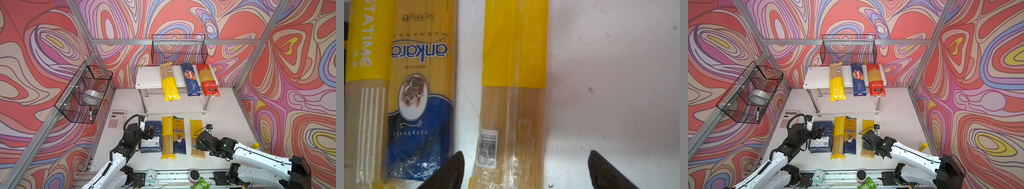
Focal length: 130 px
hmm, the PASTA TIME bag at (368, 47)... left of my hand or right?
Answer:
Left
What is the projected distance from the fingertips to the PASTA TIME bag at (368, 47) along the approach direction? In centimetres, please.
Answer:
11.6 centimetres
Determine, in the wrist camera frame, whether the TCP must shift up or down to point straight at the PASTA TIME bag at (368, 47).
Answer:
Up
